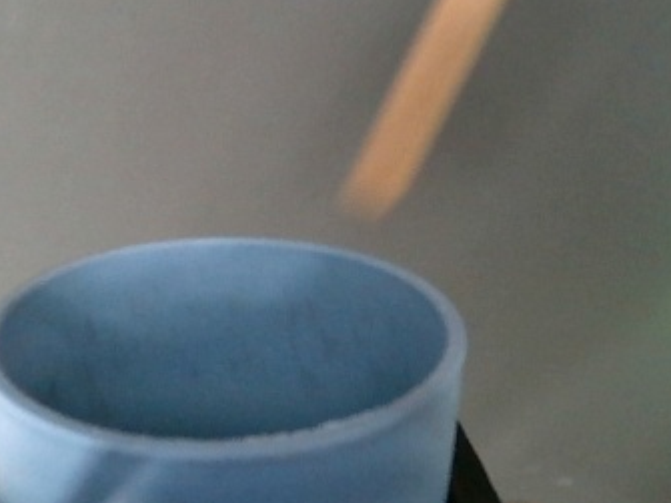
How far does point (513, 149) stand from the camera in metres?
0.545

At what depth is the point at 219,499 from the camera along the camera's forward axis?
0.090 meters

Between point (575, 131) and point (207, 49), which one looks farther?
point (575, 131)

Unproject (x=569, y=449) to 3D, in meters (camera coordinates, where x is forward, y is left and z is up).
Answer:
(0.798, -0.227, -0.192)

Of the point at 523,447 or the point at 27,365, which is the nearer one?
the point at 27,365

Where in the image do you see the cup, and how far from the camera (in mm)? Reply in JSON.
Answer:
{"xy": [221, 443], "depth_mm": 90}

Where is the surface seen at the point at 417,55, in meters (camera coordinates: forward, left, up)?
(0.493, -0.052, 0.126)

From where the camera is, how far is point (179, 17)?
479 mm

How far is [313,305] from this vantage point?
161 mm

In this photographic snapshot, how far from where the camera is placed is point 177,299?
0.515 ft

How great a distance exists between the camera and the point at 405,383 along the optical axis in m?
0.149

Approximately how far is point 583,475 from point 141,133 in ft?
1.878

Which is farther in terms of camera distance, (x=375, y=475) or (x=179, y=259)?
(x=179, y=259)

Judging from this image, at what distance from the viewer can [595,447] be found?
2.599 ft

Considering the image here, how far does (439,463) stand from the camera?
11.4 cm

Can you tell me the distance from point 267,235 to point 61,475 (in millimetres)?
519

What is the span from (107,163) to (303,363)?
17.42 inches

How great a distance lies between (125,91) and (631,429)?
0.562 metres
